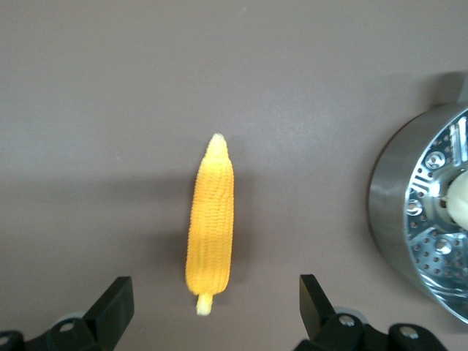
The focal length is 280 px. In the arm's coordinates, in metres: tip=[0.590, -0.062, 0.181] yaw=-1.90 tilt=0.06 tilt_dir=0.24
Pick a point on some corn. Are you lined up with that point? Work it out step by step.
Corn: pixel (210, 223)
Where the gripper would land: (229, 223)
Error right in the image ≈ -0.019 m
Error up in the image ≈ 0.002 m
Image right, in the arm's axes = (cos(yaw), sin(yaw)) = (cos(-1.90), sin(-1.90)) = (-0.323, -0.946)
Image up, in the arm's axes = (-sin(yaw), cos(yaw)) = (0.946, -0.323)
Move = error right × image right + error up × image up = -0.019 × (-0.323, -0.946) + 0.002 × (0.946, -0.323) = (0.008, 0.017) m
New position = tip + move = (0.590, -0.062) + (0.008, 0.017) = (0.598, -0.045) m
Distance to move = √(0.008² + 0.017²) = 0.019 m
Lined up (within 0.02 m)? 0.019 < 0.02, so yes
